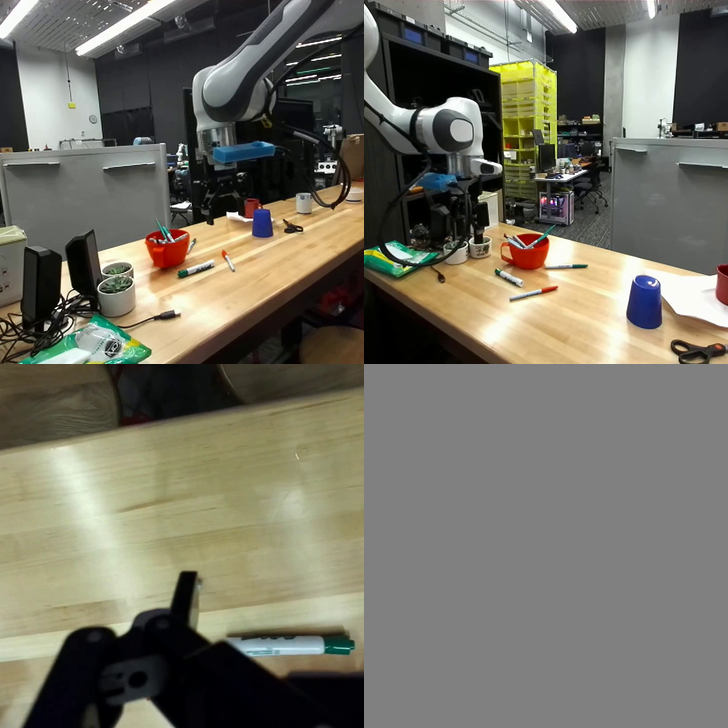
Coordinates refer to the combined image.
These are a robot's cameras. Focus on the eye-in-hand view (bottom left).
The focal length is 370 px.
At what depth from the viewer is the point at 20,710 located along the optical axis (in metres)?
0.430

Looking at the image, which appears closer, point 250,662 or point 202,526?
point 250,662

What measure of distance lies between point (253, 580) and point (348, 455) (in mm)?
136

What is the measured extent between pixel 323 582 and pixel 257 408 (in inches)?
6.37

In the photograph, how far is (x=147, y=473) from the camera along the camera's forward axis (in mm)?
324

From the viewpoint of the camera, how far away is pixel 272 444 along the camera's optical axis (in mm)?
297

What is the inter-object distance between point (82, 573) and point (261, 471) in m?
0.192

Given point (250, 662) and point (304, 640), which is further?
point (304, 640)

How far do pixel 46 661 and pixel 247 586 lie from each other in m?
0.225

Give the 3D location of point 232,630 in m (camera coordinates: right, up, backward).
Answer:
(0.049, -0.082, -0.356)

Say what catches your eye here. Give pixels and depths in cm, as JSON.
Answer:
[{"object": "green cap", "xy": [337, 645], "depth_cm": 32.1}]

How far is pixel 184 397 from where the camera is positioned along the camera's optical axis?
1130mm

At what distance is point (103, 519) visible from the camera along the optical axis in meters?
0.344

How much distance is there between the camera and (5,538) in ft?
1.207

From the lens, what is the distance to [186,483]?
0.320m

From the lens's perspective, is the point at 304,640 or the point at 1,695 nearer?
the point at 304,640

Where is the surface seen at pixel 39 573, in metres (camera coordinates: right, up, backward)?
(-0.133, -0.026, -0.373)

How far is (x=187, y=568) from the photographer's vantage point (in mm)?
344
